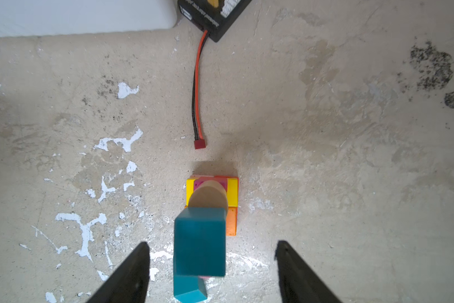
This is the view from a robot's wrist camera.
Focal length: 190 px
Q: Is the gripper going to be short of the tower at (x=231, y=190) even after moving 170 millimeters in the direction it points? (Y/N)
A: N
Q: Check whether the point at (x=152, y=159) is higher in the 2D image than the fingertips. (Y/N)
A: Y
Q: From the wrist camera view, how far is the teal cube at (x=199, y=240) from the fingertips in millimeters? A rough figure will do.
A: 13
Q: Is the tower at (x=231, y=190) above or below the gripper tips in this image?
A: above
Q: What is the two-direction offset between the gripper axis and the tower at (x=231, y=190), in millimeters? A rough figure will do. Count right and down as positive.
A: (+24, +50)
